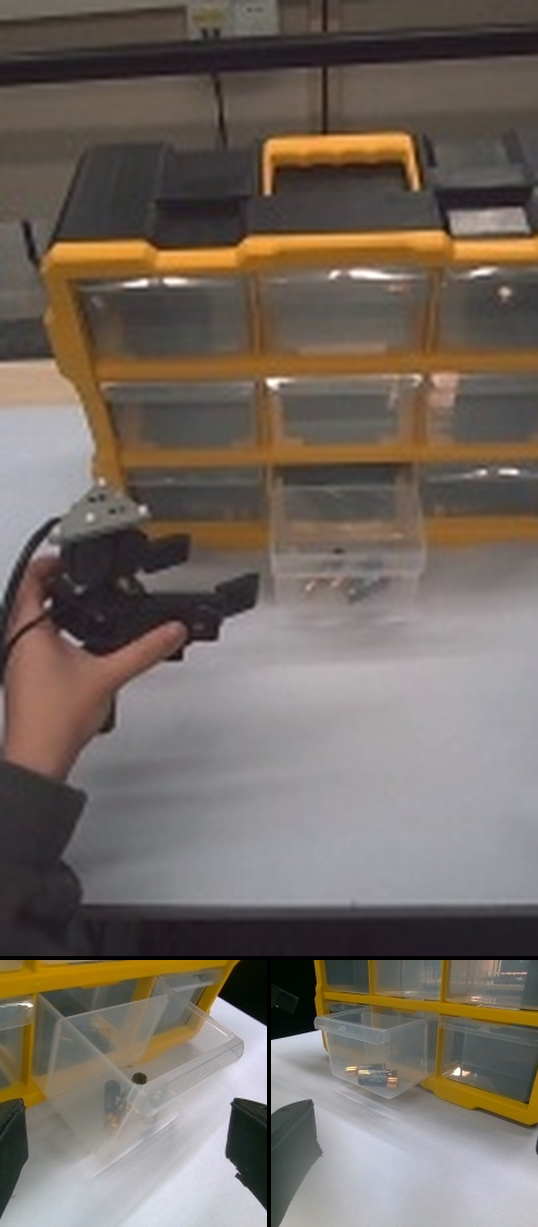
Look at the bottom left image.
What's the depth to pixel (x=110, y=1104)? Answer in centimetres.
16.0 centimetres.
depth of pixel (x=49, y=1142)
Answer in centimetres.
21.7 centimetres.
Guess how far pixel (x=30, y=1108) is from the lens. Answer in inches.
9.2 inches.
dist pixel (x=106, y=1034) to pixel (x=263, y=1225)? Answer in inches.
7.8 inches.
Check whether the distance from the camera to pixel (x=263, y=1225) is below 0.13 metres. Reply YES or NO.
NO.
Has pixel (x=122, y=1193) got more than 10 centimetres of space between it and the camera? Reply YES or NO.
YES.
